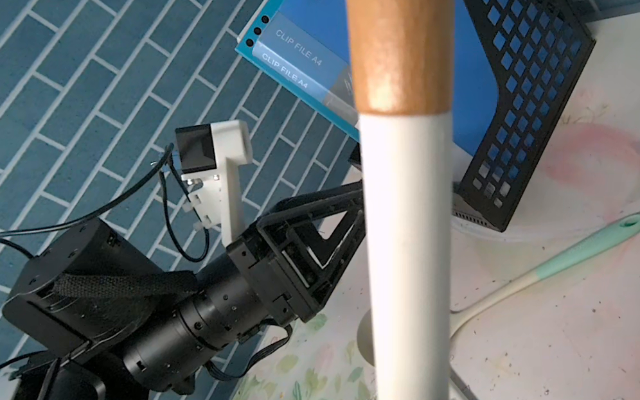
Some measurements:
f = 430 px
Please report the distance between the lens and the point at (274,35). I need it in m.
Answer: That's 0.456 m.
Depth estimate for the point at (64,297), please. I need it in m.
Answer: Estimated at 0.300 m.
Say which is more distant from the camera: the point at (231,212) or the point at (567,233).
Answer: The point at (567,233) lies farther out.
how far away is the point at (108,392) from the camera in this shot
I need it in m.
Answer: The depth is 0.329 m.
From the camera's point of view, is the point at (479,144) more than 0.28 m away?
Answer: Yes
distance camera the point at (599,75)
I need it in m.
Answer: Maybe 0.456 m.
